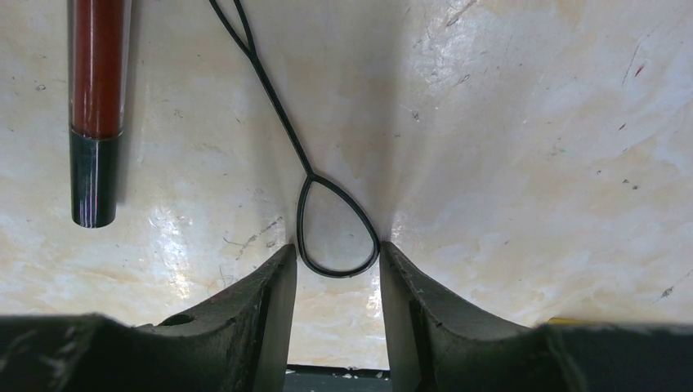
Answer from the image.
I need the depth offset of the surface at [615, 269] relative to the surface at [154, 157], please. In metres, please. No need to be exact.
The front-to-back separation from the surface at [154, 157] back to the surface at [615, 269] is 0.04 meters.
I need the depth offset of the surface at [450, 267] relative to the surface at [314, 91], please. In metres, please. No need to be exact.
The front-to-back separation from the surface at [314, 91] back to the surface at [450, 267] is 0.05 meters.
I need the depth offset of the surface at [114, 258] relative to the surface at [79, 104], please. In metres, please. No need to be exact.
The front-to-back separation from the surface at [79, 104] back to the surface at [114, 258] is 0.05 meters.
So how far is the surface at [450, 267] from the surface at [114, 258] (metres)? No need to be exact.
Measured point to point, the surface at [450, 267] and the surface at [114, 258] are 0.15 meters apart.
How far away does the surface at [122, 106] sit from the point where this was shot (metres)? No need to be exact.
The depth of the surface at [122, 106] is 0.11 meters.
